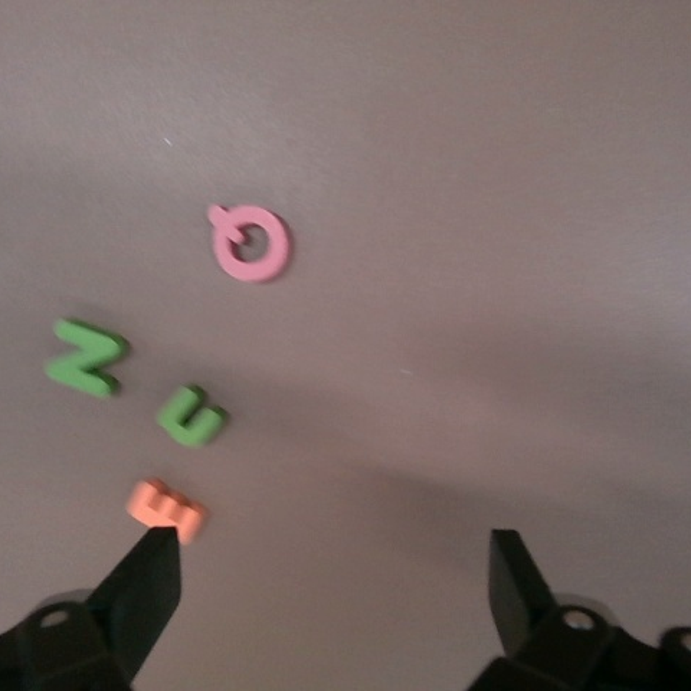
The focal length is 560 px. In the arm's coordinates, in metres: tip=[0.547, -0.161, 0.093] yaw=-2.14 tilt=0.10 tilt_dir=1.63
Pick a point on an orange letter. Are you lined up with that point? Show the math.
Orange letter: at (167, 507)
Where the gripper would land: (363, 452)
Offset right in the image ~ -0.096 m
Offset up in the image ~ -0.027 m
Image right, in the arm's axes = (cos(yaw), sin(yaw)) = (cos(-2.14), sin(-2.14)) = (-0.539, -0.842)
Image up, in the arm's axes = (-sin(yaw), cos(yaw)) = (0.842, -0.539)
Move = offset right * image right + offset up * image up = -0.096 * (-0.539, -0.842) + (-0.027) * (0.842, -0.539) = (0.029, 0.095) m
Goal = tip + move = (0.547, -0.161) + (0.029, 0.095) = (0.576, -0.066) m
Length of the move = sqrt(0.029**2 + 0.095**2) = 0.099 m
Lined up (within 0.02 m)? 0.099 >= 0.02, so no
